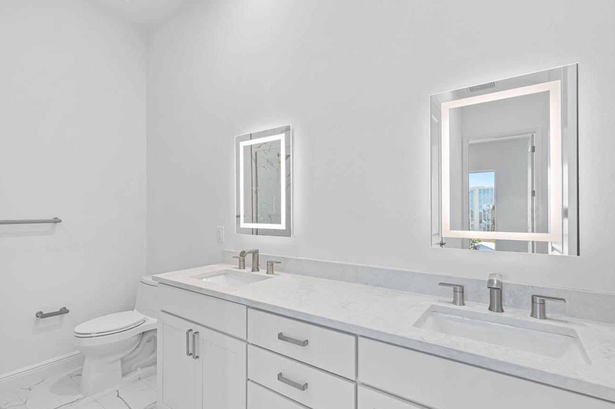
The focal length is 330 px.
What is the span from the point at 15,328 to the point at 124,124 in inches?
66.9

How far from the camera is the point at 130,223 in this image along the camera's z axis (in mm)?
2748

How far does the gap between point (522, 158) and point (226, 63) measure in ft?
6.18

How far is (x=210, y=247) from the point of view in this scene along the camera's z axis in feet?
7.69

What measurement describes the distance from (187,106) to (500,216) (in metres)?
2.25

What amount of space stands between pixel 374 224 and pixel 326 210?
289 mm

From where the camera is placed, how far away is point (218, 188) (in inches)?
91.1

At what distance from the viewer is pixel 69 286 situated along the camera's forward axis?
235 centimetres

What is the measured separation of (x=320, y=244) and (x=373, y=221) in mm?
346

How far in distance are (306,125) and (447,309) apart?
46.0 inches

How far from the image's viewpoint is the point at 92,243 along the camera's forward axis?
2492mm

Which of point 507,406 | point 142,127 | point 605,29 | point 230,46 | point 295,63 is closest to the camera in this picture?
point 507,406

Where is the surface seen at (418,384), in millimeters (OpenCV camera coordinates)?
(314, 514, 938)

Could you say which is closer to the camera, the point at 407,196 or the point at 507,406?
the point at 507,406

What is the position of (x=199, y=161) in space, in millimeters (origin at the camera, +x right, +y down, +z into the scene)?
(-822, -327, 2431)

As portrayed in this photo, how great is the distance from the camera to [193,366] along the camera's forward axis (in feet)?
5.08

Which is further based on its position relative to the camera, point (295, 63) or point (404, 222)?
point (295, 63)

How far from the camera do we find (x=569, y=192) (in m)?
1.18

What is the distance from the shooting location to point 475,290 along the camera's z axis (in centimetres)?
131

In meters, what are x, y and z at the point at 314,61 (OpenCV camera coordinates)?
(0.03, -0.79, 1.82)

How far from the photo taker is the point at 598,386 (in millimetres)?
722

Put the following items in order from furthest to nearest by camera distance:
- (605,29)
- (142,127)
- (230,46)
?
(142,127)
(230,46)
(605,29)

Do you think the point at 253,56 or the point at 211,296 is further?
the point at 253,56
